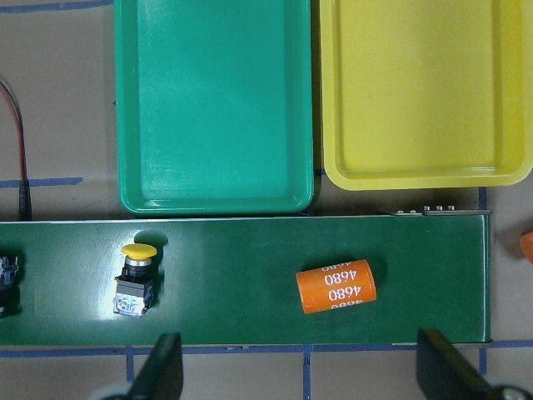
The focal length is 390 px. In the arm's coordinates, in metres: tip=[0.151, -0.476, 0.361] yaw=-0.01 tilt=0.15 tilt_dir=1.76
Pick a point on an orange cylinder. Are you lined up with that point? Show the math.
Orange cylinder: at (339, 285)
Going straight down, the gripper lands at: (287, 257)
Gap right in the image ≈ 0.056 m
Gap up in the image ≈ -0.029 m
Image right, in the arm's axes = (cos(yaw), sin(yaw)) = (cos(-0.01), sin(-0.01)) = (1.000, -0.010)
Image up, in the arm's axes = (-sin(yaw), cos(yaw)) = (0.010, 1.000)
Move = gap right × image right + gap up × image up = 0.056 × (1.000, -0.010) + (-0.029) × (0.010, 1.000) = (0.056, -0.030) m
Target = tip + move = (0.151, -0.476) + (0.056, -0.030) = (0.207, -0.506) m
Length of the move = √(0.056² + (-0.030)²) = 0.064 m
Lined up (within 0.02 m)? 0.064 ≥ 0.02, so no
